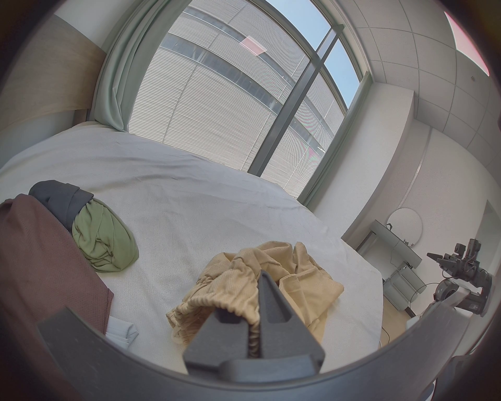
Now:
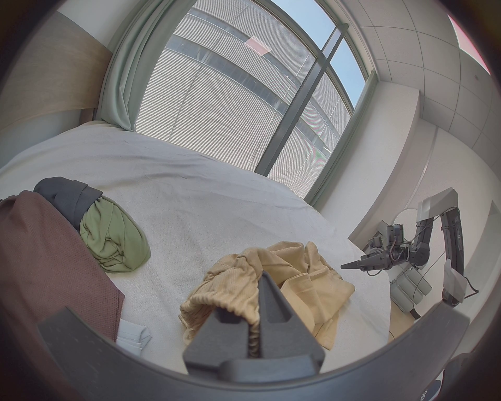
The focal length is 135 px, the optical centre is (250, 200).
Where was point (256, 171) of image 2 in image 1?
[249, 171]
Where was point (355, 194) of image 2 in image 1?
[348, 193]
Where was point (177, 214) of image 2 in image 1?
[165, 216]
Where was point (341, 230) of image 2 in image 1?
[334, 229]
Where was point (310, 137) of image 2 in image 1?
[305, 137]
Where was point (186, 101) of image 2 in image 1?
[179, 102]
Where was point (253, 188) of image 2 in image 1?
[245, 189]
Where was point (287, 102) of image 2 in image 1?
[282, 102]
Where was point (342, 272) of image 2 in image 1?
[332, 272]
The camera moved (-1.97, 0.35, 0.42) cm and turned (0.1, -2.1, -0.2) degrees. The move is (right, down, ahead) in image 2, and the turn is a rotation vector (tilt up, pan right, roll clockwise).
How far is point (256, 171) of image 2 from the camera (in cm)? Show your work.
Match in image 1: (249, 171)
Lens distortion: small
With the camera's turn undone = (249, 171) rotated by (-0.1, 2.1, 0.2) degrees = (254, 171)
Parallax in x = 254 − 256 = -2 px, too small to triangulate
Depth ≈ 154.3 cm
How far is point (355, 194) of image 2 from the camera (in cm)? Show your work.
Match in image 1: (348, 193)
Lens distortion: too large to triangulate
Depth ≈ 161.7 cm
